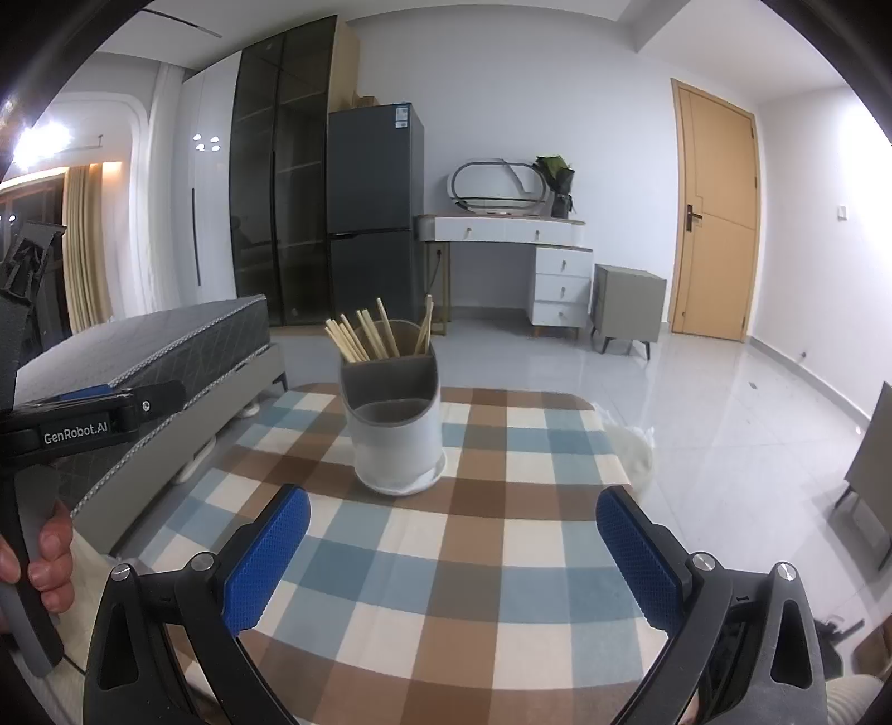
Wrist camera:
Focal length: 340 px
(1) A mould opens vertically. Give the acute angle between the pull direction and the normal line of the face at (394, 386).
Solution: about 83°
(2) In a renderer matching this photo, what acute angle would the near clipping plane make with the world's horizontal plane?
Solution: about 68°
